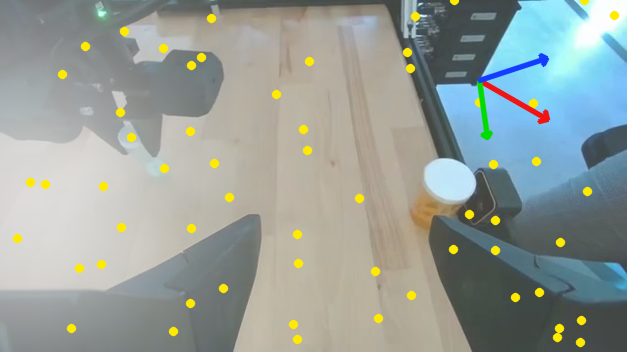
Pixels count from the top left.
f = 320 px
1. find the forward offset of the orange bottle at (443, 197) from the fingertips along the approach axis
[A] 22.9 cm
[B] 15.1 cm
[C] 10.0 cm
B
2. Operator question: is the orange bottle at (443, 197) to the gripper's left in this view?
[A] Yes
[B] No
B
